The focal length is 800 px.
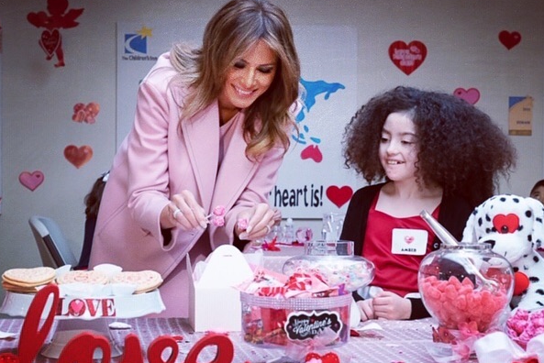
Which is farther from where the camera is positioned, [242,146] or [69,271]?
[242,146]

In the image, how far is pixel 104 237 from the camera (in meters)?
1.92

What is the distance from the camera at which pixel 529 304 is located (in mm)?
1869

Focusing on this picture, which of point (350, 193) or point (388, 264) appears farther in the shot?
point (350, 193)

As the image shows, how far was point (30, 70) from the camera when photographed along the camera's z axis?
15.6 ft

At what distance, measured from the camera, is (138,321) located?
1.59 meters

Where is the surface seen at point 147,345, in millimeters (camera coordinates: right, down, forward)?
(-212, 279, 1366)

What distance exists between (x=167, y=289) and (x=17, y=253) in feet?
10.7

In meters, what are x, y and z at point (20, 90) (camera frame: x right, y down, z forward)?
(-1.49, -0.54, 4.75)

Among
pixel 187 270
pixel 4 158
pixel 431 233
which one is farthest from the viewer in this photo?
pixel 4 158

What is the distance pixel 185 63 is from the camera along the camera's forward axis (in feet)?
6.13

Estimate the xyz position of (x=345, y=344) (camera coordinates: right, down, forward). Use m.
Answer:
(0.11, 0.24, 1.20)

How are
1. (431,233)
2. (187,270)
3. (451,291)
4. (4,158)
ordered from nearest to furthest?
(451,291) → (187,270) → (431,233) → (4,158)

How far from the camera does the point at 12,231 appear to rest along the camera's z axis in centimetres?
480

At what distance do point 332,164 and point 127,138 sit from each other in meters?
3.08

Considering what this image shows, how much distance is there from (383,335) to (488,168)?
991 mm

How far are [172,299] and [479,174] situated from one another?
3.37 feet

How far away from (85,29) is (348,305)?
154 inches

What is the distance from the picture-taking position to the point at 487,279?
1295mm

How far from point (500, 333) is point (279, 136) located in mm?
887

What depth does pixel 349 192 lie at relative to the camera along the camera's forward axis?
492 centimetres

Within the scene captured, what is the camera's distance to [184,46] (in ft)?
6.33

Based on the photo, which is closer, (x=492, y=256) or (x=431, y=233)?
(x=492, y=256)
